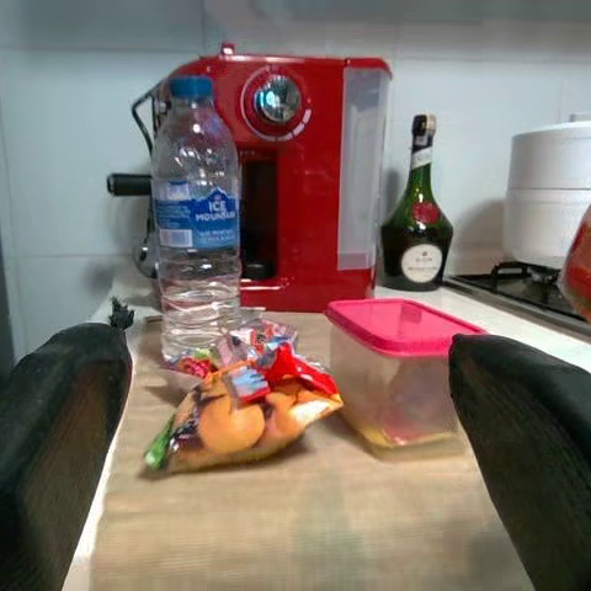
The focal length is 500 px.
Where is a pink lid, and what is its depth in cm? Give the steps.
Pixel: (402, 325)
Endpoints: (340, 327), (479, 327)
Span in the image = 479 - 340 = 139 px
Physical span ~ 7.4 cm
Distance from the camera = focal length * physical span / span in the image = 500 * 7.4 / 139 = 26.6 cm
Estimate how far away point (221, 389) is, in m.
0.259
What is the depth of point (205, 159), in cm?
33.6
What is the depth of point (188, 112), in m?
0.341
